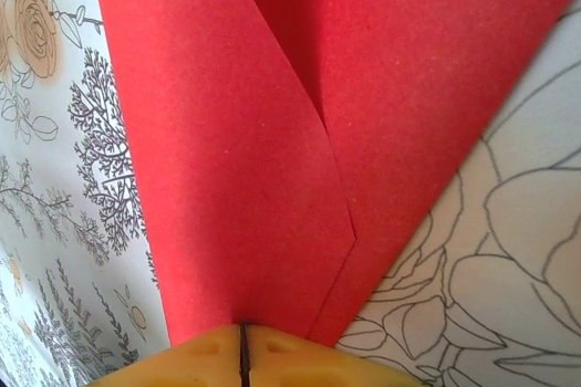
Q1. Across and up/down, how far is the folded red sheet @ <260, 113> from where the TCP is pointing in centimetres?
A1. right 0.2; up 5.2

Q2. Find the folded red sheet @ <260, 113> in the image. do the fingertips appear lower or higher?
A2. lower

